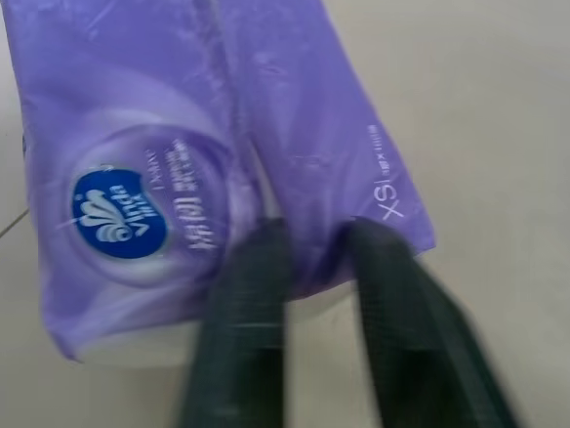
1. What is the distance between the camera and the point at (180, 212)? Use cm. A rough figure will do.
9 centimetres.
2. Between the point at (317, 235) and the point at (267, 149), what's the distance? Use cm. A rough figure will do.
3 centimetres.
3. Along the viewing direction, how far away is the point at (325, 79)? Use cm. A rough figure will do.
12 centimetres.
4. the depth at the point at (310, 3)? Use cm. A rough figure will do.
14 centimetres.
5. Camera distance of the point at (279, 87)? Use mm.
112 millimetres.
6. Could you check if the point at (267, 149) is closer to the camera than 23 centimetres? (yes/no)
Yes.
